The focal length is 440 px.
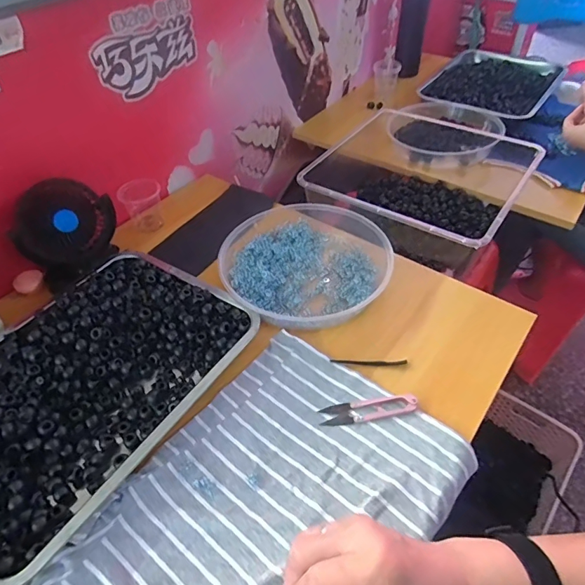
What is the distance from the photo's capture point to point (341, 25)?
0.959 meters

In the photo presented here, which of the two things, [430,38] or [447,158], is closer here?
[447,158]

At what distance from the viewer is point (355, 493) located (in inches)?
15.98

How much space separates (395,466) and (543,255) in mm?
946

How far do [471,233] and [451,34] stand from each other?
110.2 centimetres

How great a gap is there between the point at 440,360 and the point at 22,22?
0.618 meters

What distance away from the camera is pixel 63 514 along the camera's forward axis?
397 millimetres

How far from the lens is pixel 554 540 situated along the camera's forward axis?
1.099 feet

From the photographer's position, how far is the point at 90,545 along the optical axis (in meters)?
0.383

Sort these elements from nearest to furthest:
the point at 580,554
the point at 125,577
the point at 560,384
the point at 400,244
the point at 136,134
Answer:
the point at 580,554 → the point at 125,577 → the point at 136,134 → the point at 400,244 → the point at 560,384

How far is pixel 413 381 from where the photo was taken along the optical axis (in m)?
0.489

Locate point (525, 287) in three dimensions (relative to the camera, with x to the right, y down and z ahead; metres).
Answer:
(0.639, -0.012, 1.197)

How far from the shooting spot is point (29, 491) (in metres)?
0.403

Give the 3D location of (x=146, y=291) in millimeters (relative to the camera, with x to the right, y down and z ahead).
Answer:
(-179, -1, 538)

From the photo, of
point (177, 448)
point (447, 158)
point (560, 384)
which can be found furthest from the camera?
point (560, 384)

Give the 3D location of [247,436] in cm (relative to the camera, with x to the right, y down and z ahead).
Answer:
(-4.6, 14.8, 44.8)

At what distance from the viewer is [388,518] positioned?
0.390 meters

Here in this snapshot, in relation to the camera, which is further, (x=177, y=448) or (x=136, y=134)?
(x=136, y=134)

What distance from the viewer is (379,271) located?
0.589 metres

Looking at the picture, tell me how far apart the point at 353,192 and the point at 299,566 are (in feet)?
2.155

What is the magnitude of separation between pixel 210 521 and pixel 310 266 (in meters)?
0.339

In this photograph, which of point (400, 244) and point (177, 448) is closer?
point (177, 448)

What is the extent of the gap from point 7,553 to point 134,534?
0.329 ft
